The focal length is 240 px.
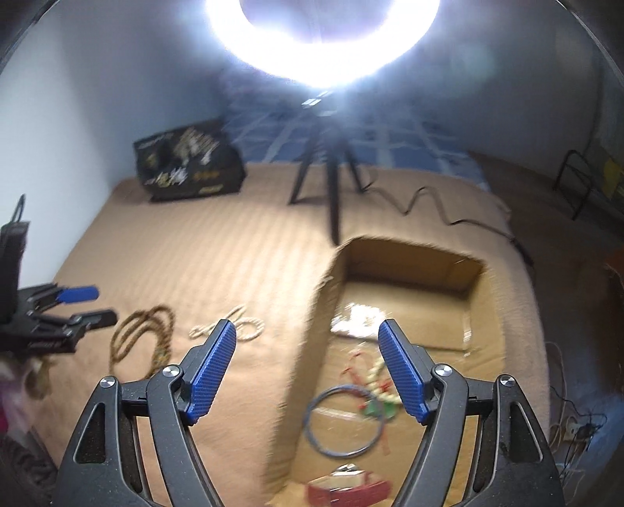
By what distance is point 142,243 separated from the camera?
382 mm

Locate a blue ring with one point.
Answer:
(343, 421)

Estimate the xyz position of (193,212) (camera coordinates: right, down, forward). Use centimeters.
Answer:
(-21.9, -9.1, 42.3)

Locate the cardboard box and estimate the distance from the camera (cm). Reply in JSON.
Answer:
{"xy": [413, 269], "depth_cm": 25.4}

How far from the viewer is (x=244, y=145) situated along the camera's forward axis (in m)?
0.634

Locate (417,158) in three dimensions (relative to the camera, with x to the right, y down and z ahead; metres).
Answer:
(0.271, -0.247, 0.509)

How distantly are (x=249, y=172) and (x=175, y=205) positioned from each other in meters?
0.178

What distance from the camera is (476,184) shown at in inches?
16.89

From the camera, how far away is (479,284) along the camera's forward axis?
0.217 metres

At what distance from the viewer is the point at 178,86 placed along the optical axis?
66.9 centimetres

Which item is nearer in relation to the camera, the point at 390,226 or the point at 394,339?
the point at 394,339

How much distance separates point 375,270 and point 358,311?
0.175 ft

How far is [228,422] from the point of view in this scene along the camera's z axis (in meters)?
0.192

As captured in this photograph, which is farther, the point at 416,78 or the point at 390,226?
the point at 416,78

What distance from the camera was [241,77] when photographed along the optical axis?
31.94 inches

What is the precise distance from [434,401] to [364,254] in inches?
8.21

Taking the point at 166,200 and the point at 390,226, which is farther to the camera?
the point at 166,200

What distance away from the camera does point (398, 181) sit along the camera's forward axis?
42.5cm

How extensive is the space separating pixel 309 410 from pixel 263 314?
0.122 meters
